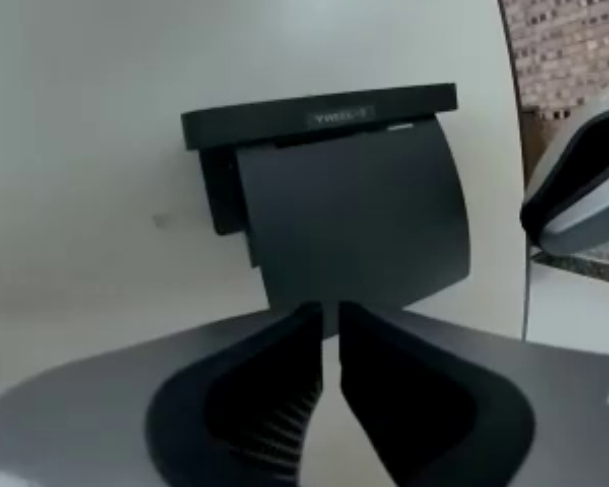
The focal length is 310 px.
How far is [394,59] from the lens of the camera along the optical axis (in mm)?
258

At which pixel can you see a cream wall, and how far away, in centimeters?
[63, 39], 18.0 centimeters

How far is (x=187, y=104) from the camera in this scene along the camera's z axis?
0.224 m

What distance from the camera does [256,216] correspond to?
15.0 cm

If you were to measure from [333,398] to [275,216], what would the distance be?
0.282m

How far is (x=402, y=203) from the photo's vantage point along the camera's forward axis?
170 millimetres

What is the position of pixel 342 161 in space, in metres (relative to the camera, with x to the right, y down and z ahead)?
(0.020, -0.043, 0.157)

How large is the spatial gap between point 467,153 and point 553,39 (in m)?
1.929

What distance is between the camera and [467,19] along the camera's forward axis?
10.53 inches

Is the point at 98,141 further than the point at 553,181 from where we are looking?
Yes

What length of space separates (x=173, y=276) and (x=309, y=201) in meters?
0.165

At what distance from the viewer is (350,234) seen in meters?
0.163

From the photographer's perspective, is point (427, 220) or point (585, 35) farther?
point (585, 35)

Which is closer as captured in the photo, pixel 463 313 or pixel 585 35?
pixel 463 313

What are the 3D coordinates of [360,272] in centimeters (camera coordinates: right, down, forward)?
(3.0, 1.7, 16.9)

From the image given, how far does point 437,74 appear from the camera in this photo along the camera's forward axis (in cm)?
27.6

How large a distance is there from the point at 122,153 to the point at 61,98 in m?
0.071

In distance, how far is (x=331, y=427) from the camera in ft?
1.204
